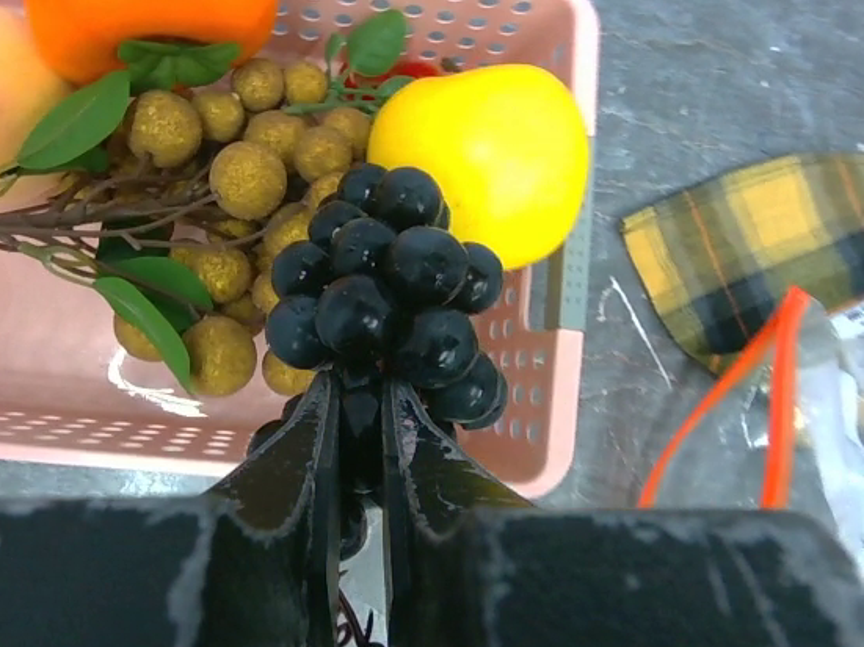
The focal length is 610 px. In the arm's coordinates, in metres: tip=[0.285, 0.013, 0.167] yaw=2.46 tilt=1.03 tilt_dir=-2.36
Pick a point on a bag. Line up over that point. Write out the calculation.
Bag: pixel (781, 447)
Going straight down, the gripper lands at: (361, 385)
Gap right in the image ≈ 0.183 m
Gap up in the image ≈ -0.027 m
Image right, in the arm's axes = (cos(yaw), sin(yaw)) = (cos(2.46), sin(2.46)) = (-0.777, 0.630)
Image up, in the arm's axes = (-sin(yaw), cos(yaw)) = (-0.630, -0.777)
Move = gap right × image right + gap up × image up = 0.183 × (-0.777, 0.630) + (-0.027) × (-0.630, -0.777) = (-0.125, 0.136) m
New position = tip + move = (0.285, 0.013) + (-0.125, 0.136) = (0.160, 0.149) m
Length of the move = √((-0.125)² + 0.136²) = 0.185 m
Already lined up (within 0.02 m)? 0.185 ≥ 0.02, so no
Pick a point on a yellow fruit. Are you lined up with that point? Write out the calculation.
Yellow fruit: pixel (499, 133)
Going straight down, the gripper lands at: (361, 385)
Gap right in the image ≈ 0.049 m
Gap up in the image ≈ 0.078 m
Image right, in the arm's axes = (cos(yaw), sin(yaw)) = (cos(2.46), sin(2.46)) = (-0.777, 0.630)
Image up, in the arm's axes = (-sin(yaw), cos(yaw)) = (-0.630, -0.777)
Move = gap right × image right + gap up × image up = 0.049 × (-0.777, 0.630) + 0.078 × (-0.630, -0.777) = (-0.087, -0.030) m
New position = tip + move = (0.285, 0.013) + (-0.087, -0.030) = (0.198, -0.017) m
Length of the move = √((-0.087)² + (-0.030)²) = 0.092 m
Lined up (within 0.02 m)? 0.092 ≥ 0.02, so no
